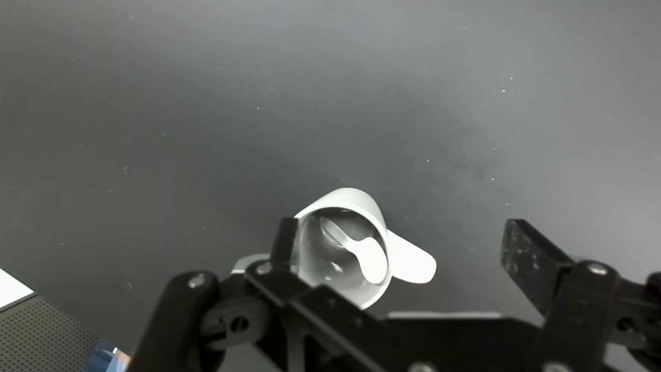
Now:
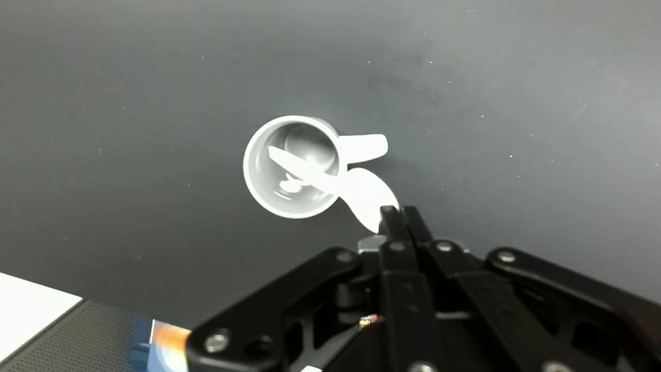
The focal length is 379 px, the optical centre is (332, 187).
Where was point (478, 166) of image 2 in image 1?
[515, 298]
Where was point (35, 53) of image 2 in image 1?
[94, 57]
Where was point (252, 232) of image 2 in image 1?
hidden
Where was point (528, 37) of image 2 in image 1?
[604, 183]
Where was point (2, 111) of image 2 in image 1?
[43, 102]
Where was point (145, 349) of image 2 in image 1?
[107, 358]
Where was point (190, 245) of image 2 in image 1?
hidden
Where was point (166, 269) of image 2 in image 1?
[154, 307]
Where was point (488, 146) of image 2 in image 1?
hidden
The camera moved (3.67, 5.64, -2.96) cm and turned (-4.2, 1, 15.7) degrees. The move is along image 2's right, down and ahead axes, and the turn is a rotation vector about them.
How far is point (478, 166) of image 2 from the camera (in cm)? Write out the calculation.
Match in image 1: (515, 298)
Lens distortion: small
Without the rotation = (515, 298) rotated by (4.2, -1, -15.7) degrees = (523, 217)
Disparity in y = 217 − 166 = 51 px
Pixels from centre = 217 − 187 = 30 px
Depth = (focal length × move down − pixels from centre × move ahead) / disparity = (379 × 5.64 − 30 × (-2.96)) / 51 = (2137.56 − (-88.8)) / 51 = 2226.36 / 51 = 43.7 cm
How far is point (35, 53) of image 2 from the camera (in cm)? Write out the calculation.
Match in image 1: (94, 57)
Lens distortion: small
Without the rotation = (94, 57) rotated by (4.2, -1, -15.7) degrees = (48, 97)
Disparity in y = 97 − 53 = 44 px
Pixels from centre = 97 − 187 = -90 px
Depth = (focal length × move down − pixels from centre × move ahead) / disparity = (379 × 5.64 − (-90) × (-2.96)) / 44 = (2137.56 − 266.4) / 44 = 1871.16 / 44 = 42.5 cm
